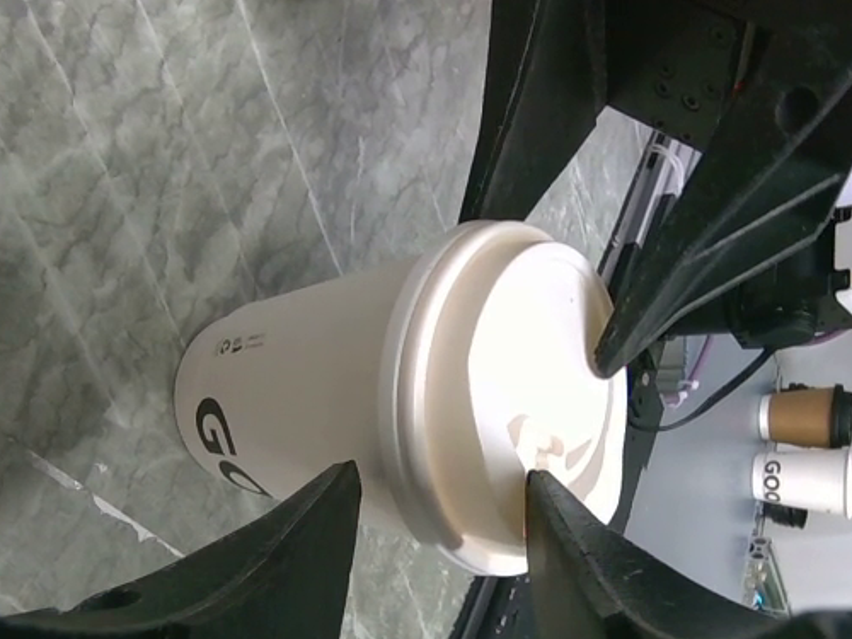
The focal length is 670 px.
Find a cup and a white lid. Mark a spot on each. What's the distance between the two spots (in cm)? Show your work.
Cup: at (806, 479), depth ≈ 82.2 cm
White lid: at (493, 397), depth ≈ 14.6 cm
Gap across the image ≈ 42.8 cm
Depth gap = 82.2 − 14.6 = 67.6 cm
Distance = √(gap across the image² + depth gap²) = √(42.8² + 67.6²) = 80.0 cm
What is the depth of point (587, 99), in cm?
20.2
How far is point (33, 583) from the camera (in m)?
0.18
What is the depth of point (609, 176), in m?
0.49
